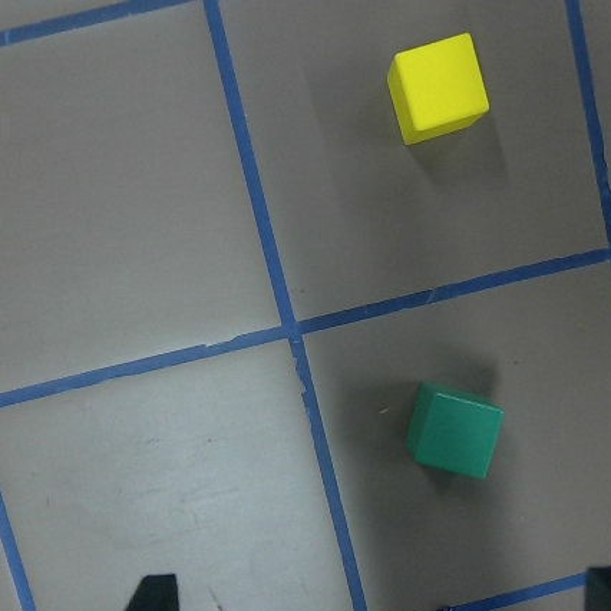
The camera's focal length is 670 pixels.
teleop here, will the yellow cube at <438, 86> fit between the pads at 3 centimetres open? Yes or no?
No.
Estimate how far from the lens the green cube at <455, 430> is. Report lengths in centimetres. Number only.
44.3
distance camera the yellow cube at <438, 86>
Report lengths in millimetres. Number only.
417
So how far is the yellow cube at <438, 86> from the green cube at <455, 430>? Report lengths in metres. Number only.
0.221
